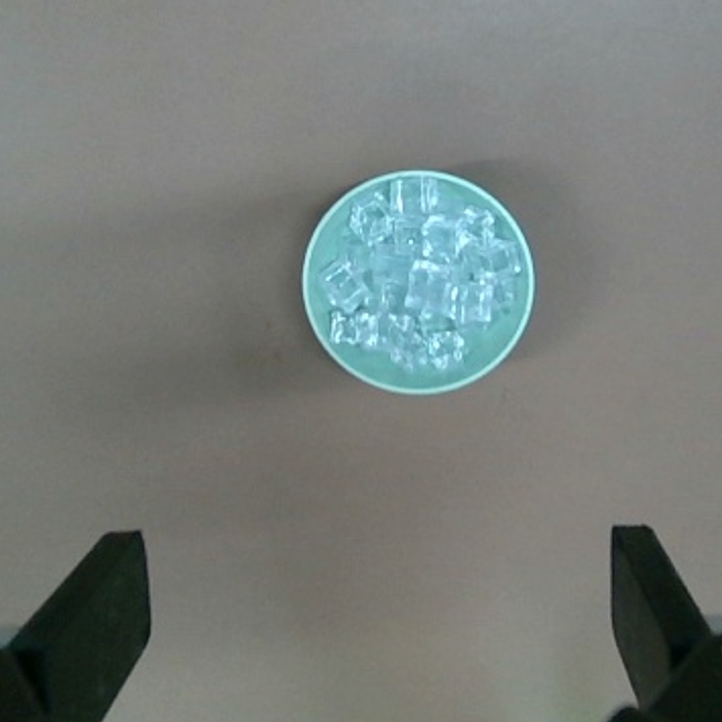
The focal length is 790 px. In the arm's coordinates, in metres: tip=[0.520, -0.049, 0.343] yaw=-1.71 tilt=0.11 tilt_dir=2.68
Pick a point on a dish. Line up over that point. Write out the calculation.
Dish: at (417, 283)
Going straight down, the gripper lands at: (425, 244)
Offset right in the picture ≈ -0.005 m
Offset up in the picture ≈ -0.024 m
Picture right, in the arm's axes = (cos(yaw), sin(yaw)) = (cos(-1.71), sin(-1.71)) = (-0.139, -0.990)
Picture up, in the arm's axes = (-sin(yaw), cos(yaw)) = (0.990, -0.139)
Move = offset right · picture right + offset up · picture up = -0.005 · (-0.139, -0.990) + (-0.024) · (0.990, -0.139) = (-0.023, 0.008) m
Target = tip + move = (0.520, -0.049) + (-0.023, 0.008) = (0.497, -0.041) m
Length of the move = √((-0.023)² + 0.008²) = 0.024 m
Lined up before moving (within 0.02 m)? 0.024 ≥ 0.02, so no
